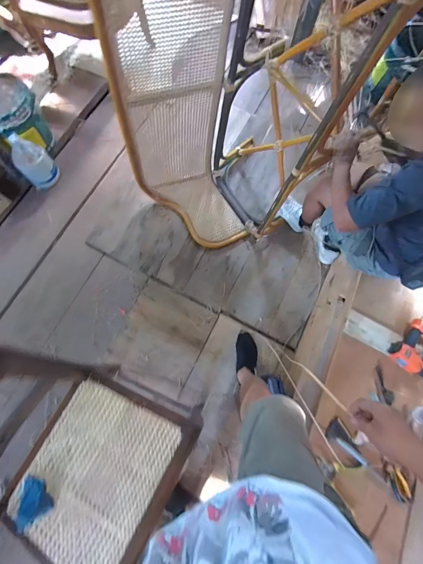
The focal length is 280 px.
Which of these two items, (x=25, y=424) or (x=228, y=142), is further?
(x=228, y=142)

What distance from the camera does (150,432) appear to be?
85.3 centimetres

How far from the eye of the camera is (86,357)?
4.263 ft

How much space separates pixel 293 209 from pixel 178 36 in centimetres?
83.5

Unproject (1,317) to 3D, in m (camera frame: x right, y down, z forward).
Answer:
(-1.001, 0.165, 1.347)

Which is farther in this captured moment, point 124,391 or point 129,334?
point 129,334

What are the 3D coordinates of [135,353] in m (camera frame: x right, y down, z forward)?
(-0.347, 0.320, 1.312)

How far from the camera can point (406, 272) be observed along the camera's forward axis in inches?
38.62

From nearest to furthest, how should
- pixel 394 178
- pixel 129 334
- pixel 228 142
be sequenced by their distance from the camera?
pixel 394 178, pixel 129 334, pixel 228 142

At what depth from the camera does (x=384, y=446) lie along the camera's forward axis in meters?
0.478

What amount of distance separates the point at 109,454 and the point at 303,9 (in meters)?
2.234

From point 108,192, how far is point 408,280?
4.653 ft

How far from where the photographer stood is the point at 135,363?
51.12 inches

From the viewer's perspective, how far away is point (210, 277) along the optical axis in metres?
1.395

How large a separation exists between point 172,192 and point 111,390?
991 millimetres

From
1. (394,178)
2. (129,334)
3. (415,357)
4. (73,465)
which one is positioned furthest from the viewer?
(129,334)

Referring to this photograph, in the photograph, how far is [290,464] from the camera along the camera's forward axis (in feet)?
2.079

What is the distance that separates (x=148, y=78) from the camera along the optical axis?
2.945ft

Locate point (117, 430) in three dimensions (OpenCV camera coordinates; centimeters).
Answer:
(-27.6, 42.6, 85.4)

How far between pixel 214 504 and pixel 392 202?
31.55 inches

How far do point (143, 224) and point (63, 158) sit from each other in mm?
580

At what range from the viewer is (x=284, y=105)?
169.6cm

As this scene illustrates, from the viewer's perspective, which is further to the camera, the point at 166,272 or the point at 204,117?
the point at 166,272
